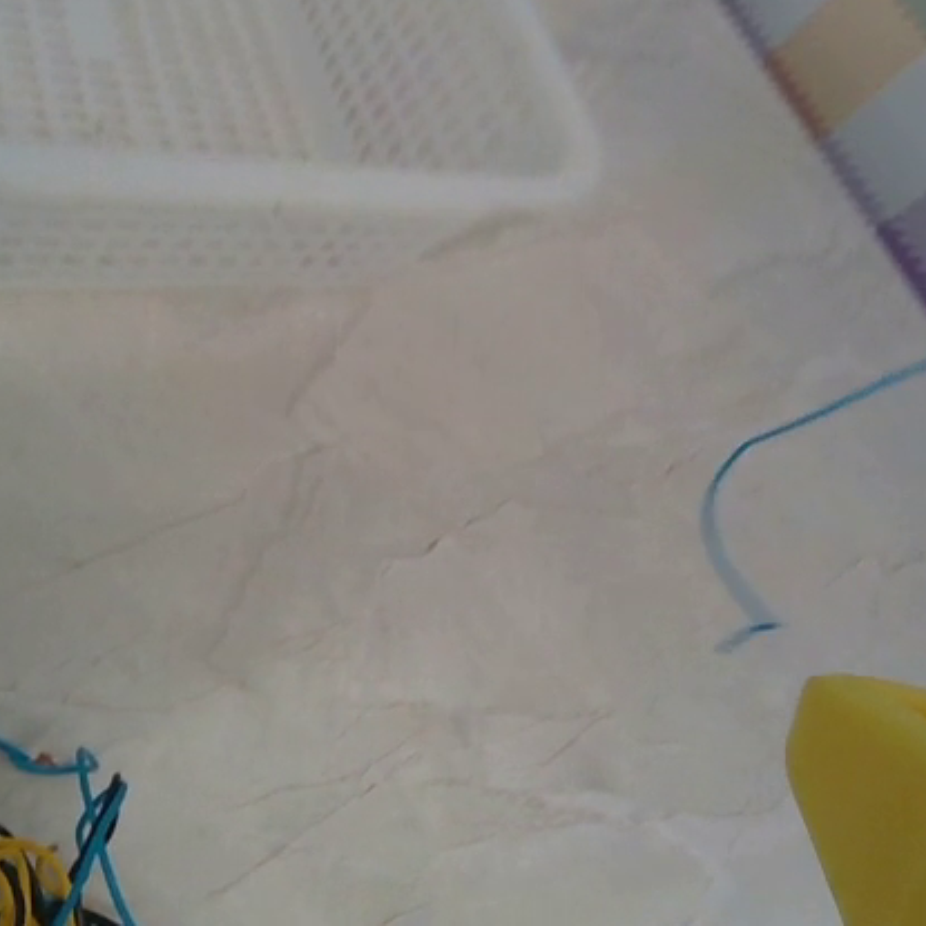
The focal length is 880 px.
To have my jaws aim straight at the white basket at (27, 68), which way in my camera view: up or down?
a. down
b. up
b

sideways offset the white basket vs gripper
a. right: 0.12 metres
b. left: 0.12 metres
b

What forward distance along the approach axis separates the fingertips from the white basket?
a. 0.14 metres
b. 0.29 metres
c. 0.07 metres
b

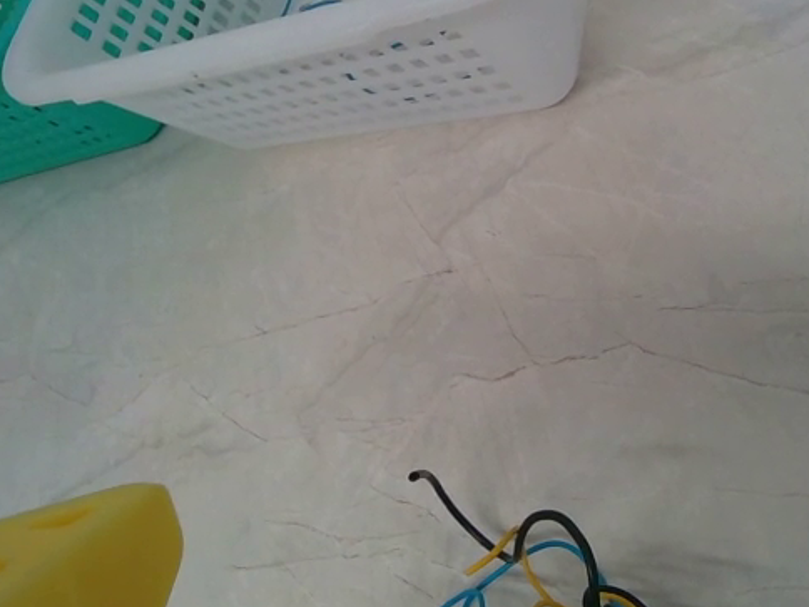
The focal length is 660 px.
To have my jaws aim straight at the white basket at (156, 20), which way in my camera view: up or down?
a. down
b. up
b

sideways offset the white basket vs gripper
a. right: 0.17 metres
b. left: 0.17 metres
b

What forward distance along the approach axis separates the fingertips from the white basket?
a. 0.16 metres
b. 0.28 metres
b

